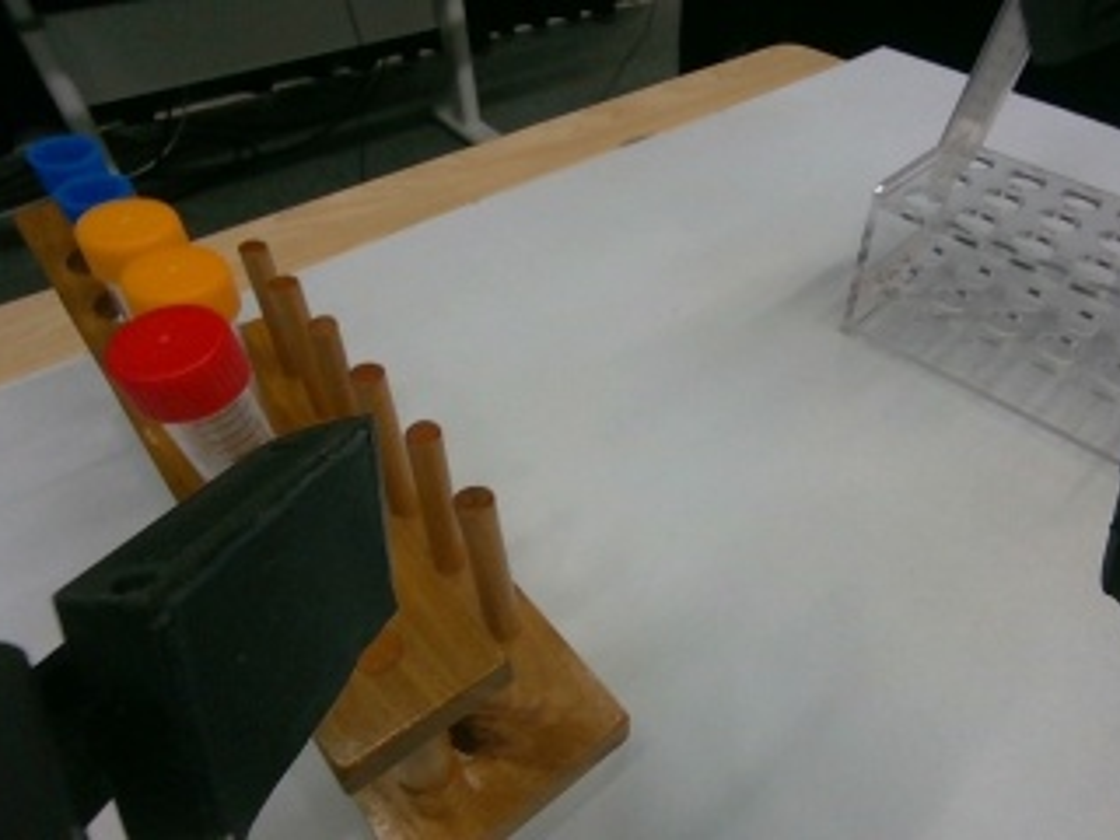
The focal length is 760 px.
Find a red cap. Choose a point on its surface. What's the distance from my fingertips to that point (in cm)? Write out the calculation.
Where the fingertips would meet: at (740, 471), depth ≈ 11.4 cm
Red cap: at (173, 358), depth ≈ 13.1 cm
Forward = object depth - fingertip depth = 13.1 - 11.4 = 1.7 cm
Right of the fingertips ≈ -9.7 cm
Down from the fingertips ≈ -1.8 cm
Distance = √(forward² + right² + down²) = √(1.7² + (-9.7)² + (-1.8)²) = 10.0 cm
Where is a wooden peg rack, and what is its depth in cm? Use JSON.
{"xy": [512, 733], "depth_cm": 20.5}
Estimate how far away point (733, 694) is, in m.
0.23
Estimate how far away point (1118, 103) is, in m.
0.90
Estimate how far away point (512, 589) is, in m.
0.21
